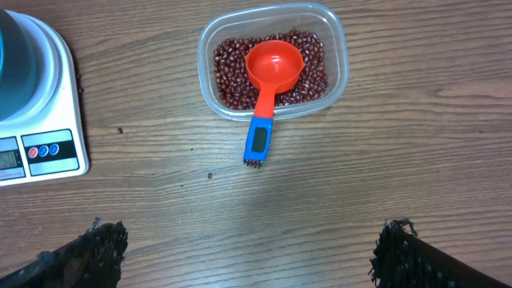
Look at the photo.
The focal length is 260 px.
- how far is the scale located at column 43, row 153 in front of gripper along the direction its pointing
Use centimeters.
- 22.9 centimetres
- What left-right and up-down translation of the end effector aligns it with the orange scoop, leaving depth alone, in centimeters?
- Right: 2.4 centimetres, up: 2.9 centimetres
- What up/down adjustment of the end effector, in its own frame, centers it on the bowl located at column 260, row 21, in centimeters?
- Up: 7.5 centimetres
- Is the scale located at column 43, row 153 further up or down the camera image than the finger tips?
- Up
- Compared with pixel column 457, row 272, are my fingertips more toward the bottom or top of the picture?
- Top
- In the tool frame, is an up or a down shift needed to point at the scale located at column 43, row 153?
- Down
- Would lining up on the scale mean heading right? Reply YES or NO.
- NO
